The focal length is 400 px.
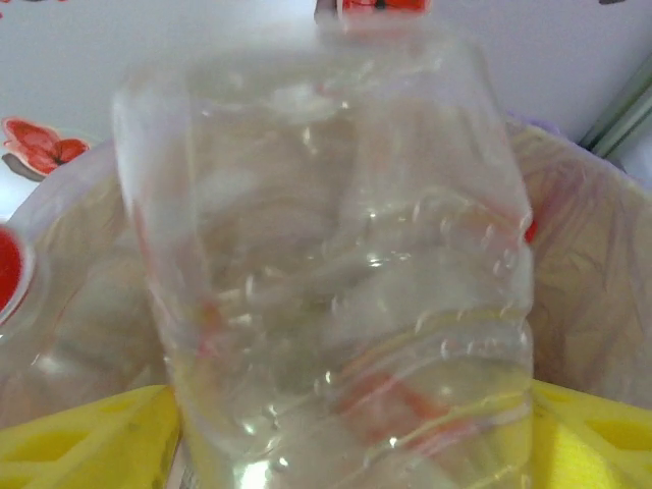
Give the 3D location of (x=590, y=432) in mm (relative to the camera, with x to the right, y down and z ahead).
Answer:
(43, 31, 65)

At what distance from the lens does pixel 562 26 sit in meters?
0.329

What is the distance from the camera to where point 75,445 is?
0.066m

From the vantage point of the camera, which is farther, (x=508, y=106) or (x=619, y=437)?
(x=508, y=106)

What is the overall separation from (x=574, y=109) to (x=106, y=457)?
51.1 cm

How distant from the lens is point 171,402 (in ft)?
0.297

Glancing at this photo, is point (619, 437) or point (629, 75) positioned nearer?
point (619, 437)

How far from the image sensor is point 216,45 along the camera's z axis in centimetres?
29.9

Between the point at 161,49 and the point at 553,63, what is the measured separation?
0.343 m

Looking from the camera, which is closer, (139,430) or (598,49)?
(139,430)

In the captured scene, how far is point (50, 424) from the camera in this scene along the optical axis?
72 millimetres

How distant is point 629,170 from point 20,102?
0.623 meters

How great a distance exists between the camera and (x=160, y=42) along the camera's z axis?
290 millimetres

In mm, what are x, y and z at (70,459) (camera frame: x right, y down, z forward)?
(-40, 33, 61)

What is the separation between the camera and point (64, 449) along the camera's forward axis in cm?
7.1

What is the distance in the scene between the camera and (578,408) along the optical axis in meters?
0.073

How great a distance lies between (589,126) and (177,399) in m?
0.535
